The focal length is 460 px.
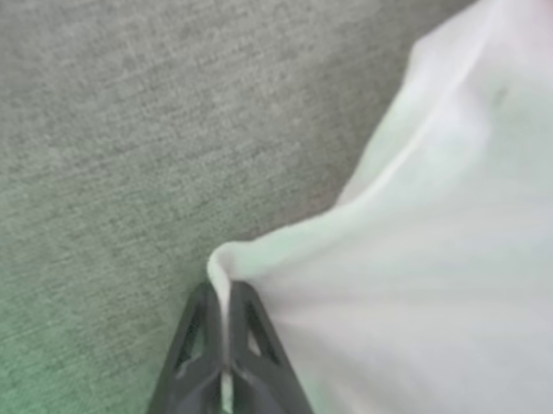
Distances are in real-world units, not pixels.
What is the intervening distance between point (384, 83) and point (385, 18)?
0.054 feet

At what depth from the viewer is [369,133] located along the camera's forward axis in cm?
11.3

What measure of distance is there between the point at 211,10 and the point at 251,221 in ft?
0.167

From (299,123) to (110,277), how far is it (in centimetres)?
5.6

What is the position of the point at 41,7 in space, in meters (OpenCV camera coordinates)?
(-0.054, -0.046, 0.101)

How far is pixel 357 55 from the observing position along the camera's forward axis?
114 millimetres

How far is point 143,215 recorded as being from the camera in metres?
0.102

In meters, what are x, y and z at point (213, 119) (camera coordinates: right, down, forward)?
(-0.015, -0.020, 0.107)

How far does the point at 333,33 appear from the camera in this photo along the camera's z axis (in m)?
0.113

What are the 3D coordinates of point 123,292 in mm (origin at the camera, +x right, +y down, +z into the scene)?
(-35, 20, 100)

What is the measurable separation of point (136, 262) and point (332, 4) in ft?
0.254

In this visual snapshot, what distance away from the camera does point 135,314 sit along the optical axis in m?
0.100

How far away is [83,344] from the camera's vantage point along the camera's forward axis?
0.320 ft

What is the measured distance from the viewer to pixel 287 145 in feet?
0.358

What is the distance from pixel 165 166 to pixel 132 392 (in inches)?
2.05

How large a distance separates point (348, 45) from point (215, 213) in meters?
0.052

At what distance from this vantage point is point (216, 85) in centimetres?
10.7

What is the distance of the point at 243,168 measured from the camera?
107 mm
